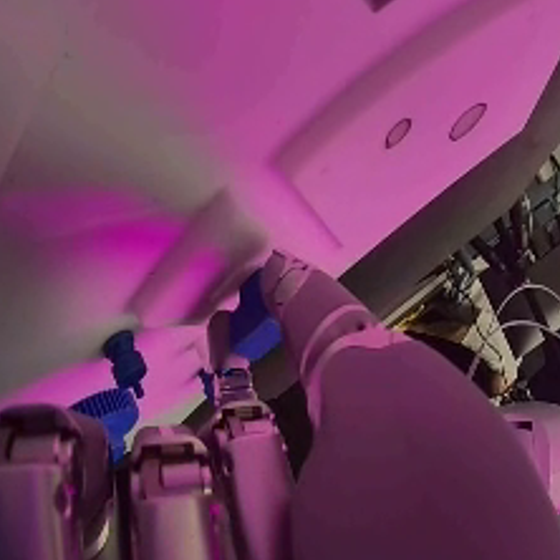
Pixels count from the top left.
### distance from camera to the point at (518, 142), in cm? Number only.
26.2

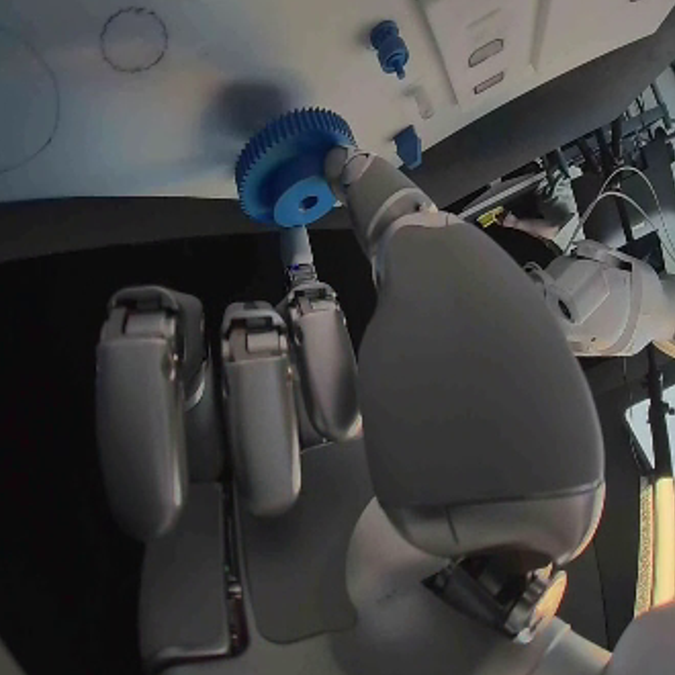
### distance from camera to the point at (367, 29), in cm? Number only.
8.6

